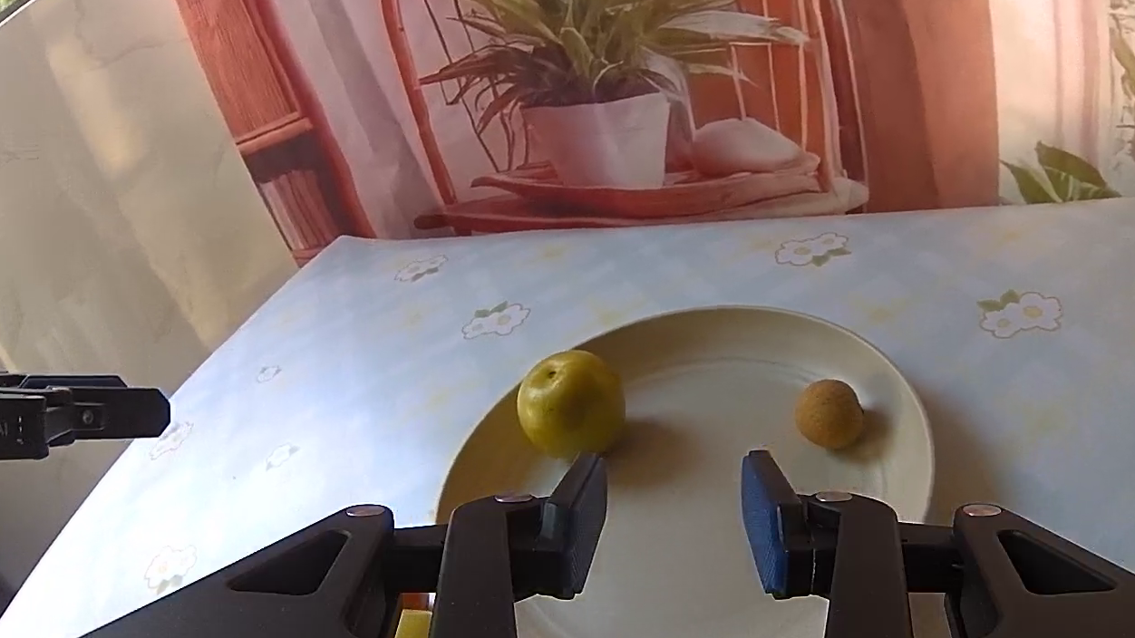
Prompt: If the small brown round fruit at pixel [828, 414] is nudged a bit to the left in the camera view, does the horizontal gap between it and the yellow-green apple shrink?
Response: yes

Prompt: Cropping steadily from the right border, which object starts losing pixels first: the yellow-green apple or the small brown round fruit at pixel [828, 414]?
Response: the small brown round fruit

